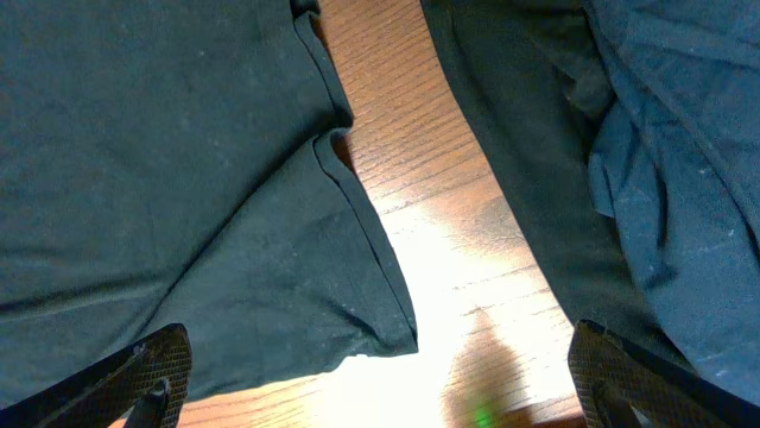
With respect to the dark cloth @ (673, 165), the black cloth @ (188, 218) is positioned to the left in the frame.
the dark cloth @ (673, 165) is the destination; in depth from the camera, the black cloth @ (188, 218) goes closer
